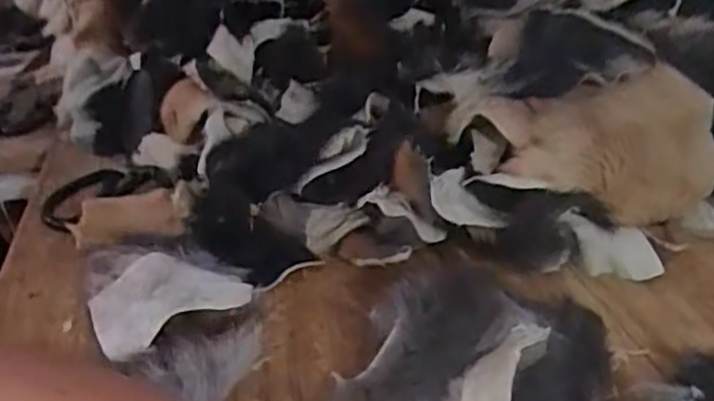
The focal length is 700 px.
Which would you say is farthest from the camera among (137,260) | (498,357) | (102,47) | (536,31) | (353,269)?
(102,47)

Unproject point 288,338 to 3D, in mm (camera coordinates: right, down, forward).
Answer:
(-45, 92, 466)

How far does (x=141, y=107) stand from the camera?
0.718m

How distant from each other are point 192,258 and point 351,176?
137 millimetres

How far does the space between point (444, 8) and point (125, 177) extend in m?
0.361

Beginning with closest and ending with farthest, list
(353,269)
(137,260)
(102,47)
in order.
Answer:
(137,260) → (353,269) → (102,47)

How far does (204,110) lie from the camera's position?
0.616 metres

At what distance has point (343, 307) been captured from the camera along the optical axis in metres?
0.484

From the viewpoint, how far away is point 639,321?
18.11 inches

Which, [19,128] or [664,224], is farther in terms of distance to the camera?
[19,128]

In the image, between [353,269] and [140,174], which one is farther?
[140,174]

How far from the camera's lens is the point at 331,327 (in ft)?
1.544

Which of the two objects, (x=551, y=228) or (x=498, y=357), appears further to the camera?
(x=551, y=228)

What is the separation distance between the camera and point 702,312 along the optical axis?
0.467 m

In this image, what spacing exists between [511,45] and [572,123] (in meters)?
0.152

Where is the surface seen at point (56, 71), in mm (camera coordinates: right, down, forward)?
(-386, -166, 909)

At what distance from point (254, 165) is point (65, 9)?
1.531 feet

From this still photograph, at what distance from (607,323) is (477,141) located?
18.3cm

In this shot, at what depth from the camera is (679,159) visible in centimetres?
53.2

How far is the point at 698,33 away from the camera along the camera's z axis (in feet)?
1.995

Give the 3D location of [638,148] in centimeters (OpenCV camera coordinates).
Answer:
(21.4, -4.0, 52.1)

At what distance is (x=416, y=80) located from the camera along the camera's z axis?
567mm

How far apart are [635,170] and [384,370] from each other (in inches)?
9.85
